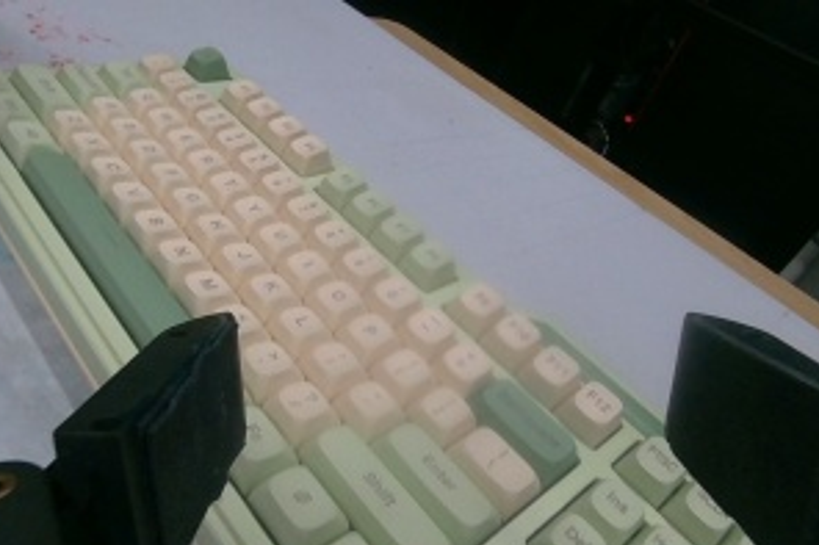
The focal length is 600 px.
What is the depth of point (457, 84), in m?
0.520
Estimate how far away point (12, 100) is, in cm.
24.7
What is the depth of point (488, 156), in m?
0.429
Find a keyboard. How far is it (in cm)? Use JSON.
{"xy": [463, 518], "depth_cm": 16.3}
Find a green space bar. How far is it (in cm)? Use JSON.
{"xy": [139, 297], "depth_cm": 19.0}
